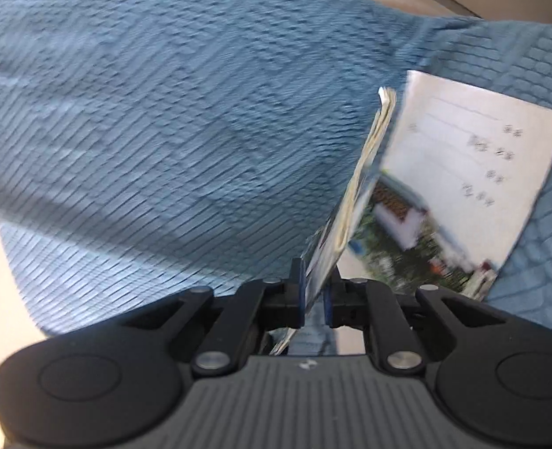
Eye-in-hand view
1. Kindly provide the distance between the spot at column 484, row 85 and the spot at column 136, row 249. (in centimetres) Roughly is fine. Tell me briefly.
Straight-line distance, the spot at column 484, row 85 to the spot at column 136, row 249: 34 centimetres.
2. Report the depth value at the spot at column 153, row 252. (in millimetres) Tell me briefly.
From the lens, the spot at column 153, row 252 is about 324 millimetres away.
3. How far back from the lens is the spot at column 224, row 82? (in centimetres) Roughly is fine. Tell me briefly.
The z-distance from the camera to the spot at column 224, row 82 is 27 centimetres.
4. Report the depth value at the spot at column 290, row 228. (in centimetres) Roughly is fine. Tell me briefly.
In this image, the depth of the spot at column 290, row 228 is roughly 33 centimetres.
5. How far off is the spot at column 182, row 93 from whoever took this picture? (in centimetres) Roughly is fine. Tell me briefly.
Measured from the camera, the spot at column 182, row 93 is 27 centimetres away.
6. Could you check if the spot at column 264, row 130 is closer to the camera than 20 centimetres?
no
